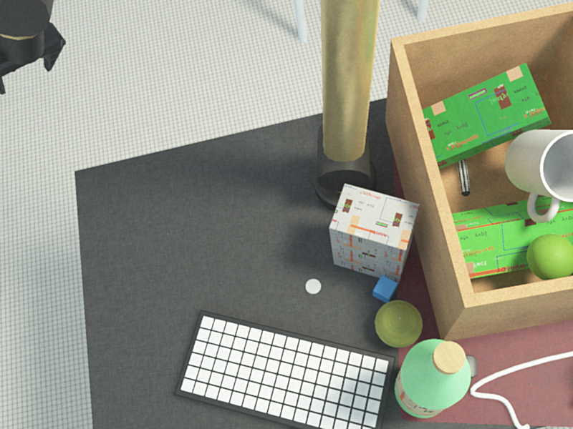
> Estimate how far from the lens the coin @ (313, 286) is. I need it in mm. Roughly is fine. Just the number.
945
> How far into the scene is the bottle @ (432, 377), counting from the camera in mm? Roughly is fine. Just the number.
651
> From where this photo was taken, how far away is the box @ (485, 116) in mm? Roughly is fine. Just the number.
866
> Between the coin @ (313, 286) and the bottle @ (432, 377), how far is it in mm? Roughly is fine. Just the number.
322
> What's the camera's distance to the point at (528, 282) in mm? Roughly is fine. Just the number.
908
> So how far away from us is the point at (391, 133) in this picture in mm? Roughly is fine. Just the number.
997
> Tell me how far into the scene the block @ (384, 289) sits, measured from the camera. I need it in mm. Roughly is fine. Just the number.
900
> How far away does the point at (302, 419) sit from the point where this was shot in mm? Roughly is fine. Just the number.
860
